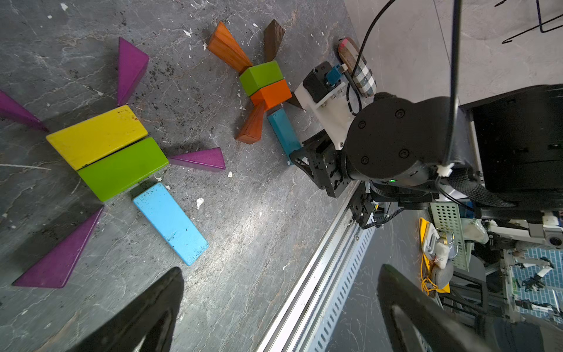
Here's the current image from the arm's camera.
Operator: Looking at this frame, how far are the fingertips from the green brick at (130, 165)? Use cm.
Robot: Roughly 16.5 cm
Operator: Looking at this frame, how far are the fingertips from the yellow brick at (96, 137)? Use cm.
Robot: Roughly 18.4 cm
Operator: Looking at this frame, how far are the fingertips from the orange brick at (274, 93)? Use cm.
Robot: Roughly 25.9 cm
